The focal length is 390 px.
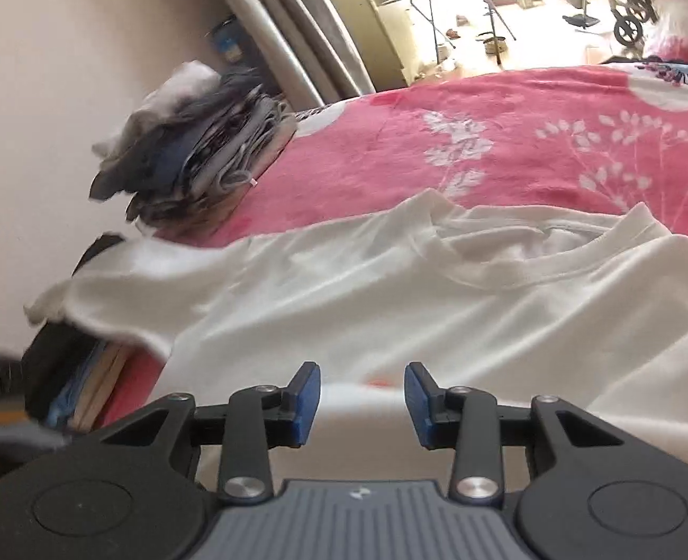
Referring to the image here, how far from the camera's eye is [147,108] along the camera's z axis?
472 mm

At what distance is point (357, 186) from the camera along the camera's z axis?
461 millimetres

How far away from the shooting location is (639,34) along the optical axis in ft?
3.609

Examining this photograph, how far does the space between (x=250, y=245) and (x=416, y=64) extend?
1.920 m

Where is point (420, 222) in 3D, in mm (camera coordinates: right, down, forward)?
(67, -51, 344)

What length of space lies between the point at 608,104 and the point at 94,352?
2.078 ft

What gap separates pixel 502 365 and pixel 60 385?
1.412 ft

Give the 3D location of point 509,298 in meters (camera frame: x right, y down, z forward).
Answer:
(0.111, 0.012, 0.251)

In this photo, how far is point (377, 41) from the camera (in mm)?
1666

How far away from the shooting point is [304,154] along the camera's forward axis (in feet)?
1.956

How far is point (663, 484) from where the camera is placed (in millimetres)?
45

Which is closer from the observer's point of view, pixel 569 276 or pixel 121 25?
pixel 569 276

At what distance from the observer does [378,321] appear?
0.969ft

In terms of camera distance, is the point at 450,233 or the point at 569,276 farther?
the point at 450,233

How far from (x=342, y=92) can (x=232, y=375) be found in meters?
1.508

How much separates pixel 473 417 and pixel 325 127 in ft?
2.010

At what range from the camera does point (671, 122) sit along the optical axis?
0.275 m

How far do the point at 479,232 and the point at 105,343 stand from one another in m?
0.401

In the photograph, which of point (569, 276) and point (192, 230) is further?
point (192, 230)

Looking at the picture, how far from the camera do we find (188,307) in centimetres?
41.3

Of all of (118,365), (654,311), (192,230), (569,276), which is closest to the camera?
(654,311)

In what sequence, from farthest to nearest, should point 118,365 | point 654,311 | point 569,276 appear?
point 118,365 → point 569,276 → point 654,311

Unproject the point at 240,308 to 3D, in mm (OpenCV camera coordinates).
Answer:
(-107, 28, 399)
